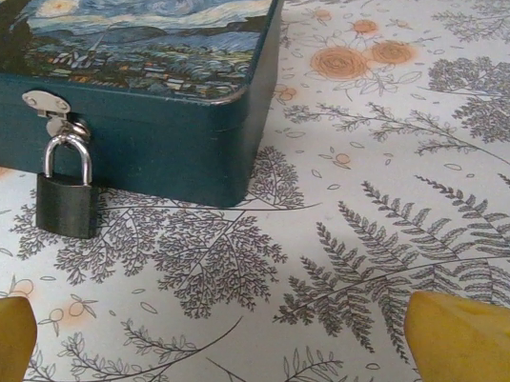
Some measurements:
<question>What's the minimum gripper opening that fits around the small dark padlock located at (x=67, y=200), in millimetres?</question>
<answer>29 mm</answer>
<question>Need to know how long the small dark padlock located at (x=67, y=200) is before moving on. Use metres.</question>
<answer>0.051 m</answer>
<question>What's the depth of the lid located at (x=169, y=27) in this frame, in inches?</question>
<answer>6.9 in</answer>
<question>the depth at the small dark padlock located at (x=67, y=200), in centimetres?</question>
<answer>17.9 cm</answer>
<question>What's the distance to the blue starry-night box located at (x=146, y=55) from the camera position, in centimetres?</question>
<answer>16.1 cm</answer>
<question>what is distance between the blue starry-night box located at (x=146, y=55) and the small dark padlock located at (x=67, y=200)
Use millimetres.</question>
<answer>79 mm</answer>
